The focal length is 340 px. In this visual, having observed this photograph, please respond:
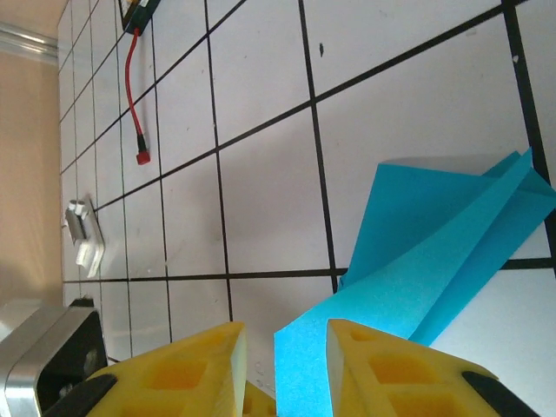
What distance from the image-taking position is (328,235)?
0.194 metres

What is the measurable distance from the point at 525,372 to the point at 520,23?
5.21 inches

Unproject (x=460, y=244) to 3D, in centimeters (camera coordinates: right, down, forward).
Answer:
(7.5, 1.3, 14.0)

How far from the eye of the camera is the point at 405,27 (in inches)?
6.40

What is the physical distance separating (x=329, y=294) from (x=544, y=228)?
105 mm

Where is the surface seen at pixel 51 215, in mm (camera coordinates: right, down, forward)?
(-450, 6, 677)

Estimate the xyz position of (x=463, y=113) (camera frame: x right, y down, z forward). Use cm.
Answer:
(7.9, -4.2, 14.4)

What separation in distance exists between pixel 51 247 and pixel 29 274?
0.061 m

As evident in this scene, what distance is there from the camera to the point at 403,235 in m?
0.162

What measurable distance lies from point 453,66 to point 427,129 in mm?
28

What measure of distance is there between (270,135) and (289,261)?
84mm

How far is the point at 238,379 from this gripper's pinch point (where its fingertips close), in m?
0.018

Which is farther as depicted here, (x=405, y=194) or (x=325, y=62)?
(x=325, y=62)

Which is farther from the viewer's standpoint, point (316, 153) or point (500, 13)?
point (316, 153)

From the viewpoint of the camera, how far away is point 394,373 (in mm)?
72

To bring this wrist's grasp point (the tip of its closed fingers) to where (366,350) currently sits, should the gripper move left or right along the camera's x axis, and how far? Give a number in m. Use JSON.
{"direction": "right", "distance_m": 0.017}

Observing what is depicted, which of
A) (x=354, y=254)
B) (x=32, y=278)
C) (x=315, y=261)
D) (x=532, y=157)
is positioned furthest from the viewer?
(x=32, y=278)

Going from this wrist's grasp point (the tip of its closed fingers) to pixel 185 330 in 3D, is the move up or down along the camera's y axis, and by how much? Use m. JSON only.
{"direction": "down", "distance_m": 0.072}

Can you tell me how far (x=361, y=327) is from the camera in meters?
0.083

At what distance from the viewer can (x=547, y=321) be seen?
0.123 meters

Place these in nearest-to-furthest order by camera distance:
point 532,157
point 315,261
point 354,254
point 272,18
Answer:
1. point 532,157
2. point 354,254
3. point 315,261
4. point 272,18

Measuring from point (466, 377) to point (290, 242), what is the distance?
0.157 meters

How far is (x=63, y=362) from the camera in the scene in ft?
0.419

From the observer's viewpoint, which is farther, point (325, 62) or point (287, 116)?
point (287, 116)

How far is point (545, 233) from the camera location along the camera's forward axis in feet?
0.406

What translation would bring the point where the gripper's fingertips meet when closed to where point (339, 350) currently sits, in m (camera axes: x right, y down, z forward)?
(0.011, -0.004, -0.018)

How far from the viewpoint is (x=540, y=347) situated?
0.124 meters
